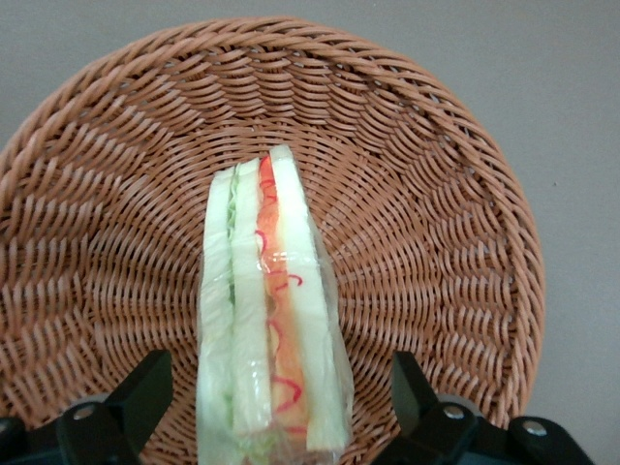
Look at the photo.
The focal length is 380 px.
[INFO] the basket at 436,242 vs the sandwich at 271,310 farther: The basket.
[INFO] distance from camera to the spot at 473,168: 188 millimeters.
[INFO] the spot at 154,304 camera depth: 228 millimeters.
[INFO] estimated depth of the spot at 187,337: 230 millimeters.
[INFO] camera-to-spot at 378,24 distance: 237 millimeters.
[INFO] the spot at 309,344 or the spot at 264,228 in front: The spot at 309,344.
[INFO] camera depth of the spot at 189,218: 226 millimeters.
